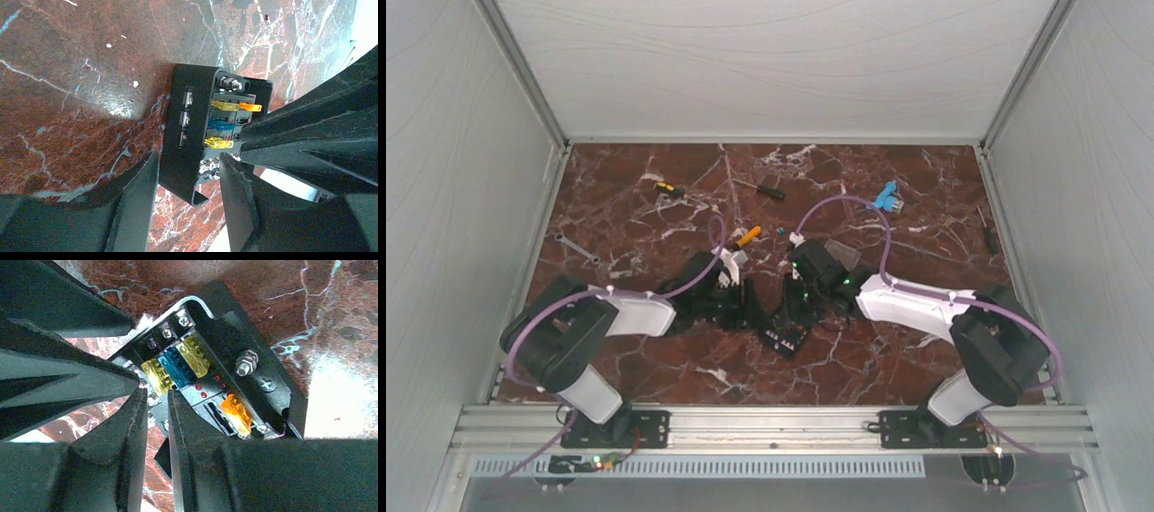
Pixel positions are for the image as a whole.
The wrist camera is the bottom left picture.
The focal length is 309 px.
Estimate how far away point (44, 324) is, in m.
0.17
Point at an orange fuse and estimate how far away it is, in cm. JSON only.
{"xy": [236, 411], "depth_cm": 14.3}
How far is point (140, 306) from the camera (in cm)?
18.2
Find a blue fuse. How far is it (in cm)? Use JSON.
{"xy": [176, 367], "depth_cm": 15.1}
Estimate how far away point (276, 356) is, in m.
0.15
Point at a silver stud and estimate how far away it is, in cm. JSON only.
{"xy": [247, 361], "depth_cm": 14.3}
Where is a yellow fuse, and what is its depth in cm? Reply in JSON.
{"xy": [158, 375], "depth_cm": 15.6}
